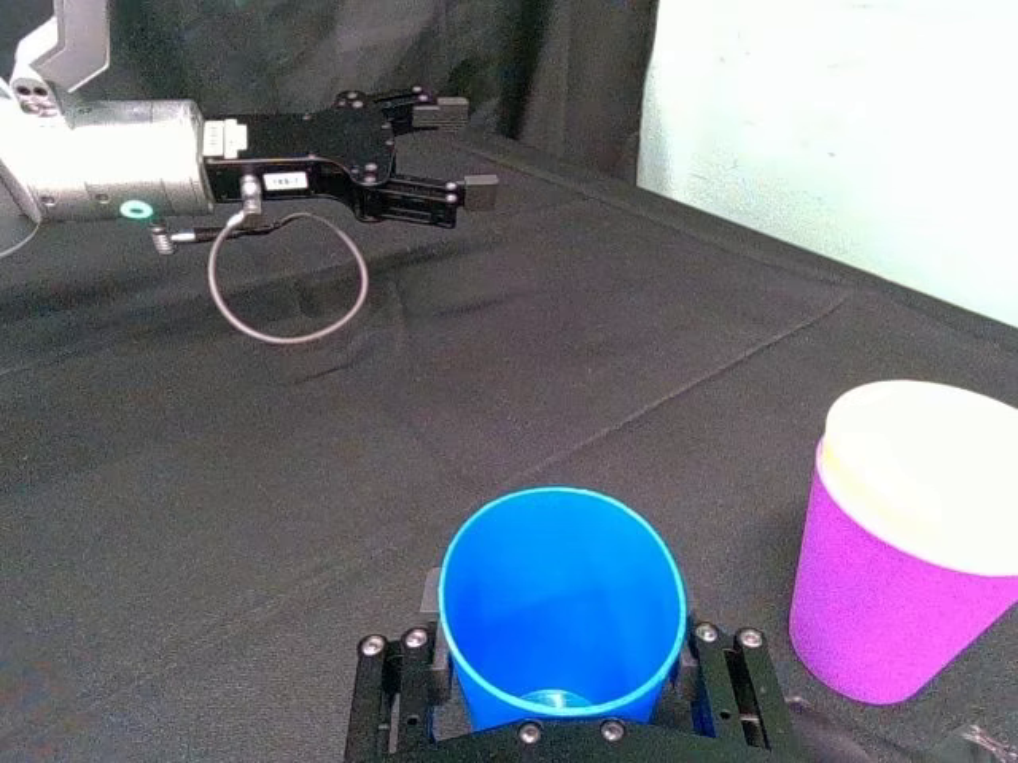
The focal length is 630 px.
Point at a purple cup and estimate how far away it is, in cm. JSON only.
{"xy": [883, 611], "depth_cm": 17.2}
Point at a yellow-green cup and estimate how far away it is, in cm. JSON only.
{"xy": [931, 479], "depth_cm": 16.0}
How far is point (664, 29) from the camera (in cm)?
83.7
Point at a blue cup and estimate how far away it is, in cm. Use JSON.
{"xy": [560, 604], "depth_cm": 18.5}
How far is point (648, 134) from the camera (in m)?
0.926
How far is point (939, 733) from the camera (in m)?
0.197
